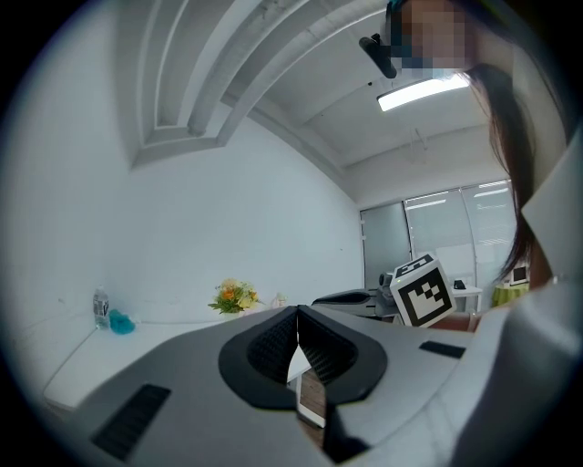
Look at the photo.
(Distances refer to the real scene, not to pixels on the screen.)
(1) Calculate the distance from the spot at column 365, row 236 to the spot at column 236, row 124. Tell me briefly.
Solution: Approximately 100.7 inches.
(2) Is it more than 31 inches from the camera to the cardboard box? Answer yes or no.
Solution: There isn't a cardboard box in this view.
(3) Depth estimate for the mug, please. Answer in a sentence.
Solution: There isn't a mug in this view.
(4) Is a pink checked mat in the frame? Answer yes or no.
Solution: no
(5) Where in the image can you see the flowers?
Solution: column 234, row 296
(6) Distance, the spot at column 324, row 211 to the spot at column 307, row 132? Tell me briefly.
Solution: ~52.4 inches
